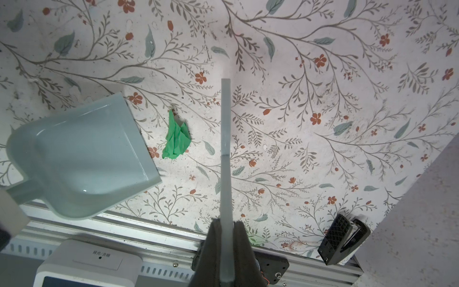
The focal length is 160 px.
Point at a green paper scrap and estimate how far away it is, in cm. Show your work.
Pixel: (177, 138)
Endpoints: (167, 134), (190, 138)
Size in pixels = √((190 − 167)² + (138 − 134)²) = 23 px
Real size ≈ 3.2 cm
Depth = focal length × real size ÷ size in pixels = 160 × 3.2 ÷ 23 = 22.3 cm
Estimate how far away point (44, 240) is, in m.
0.268
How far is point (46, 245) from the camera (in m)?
0.273
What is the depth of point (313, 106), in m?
0.239
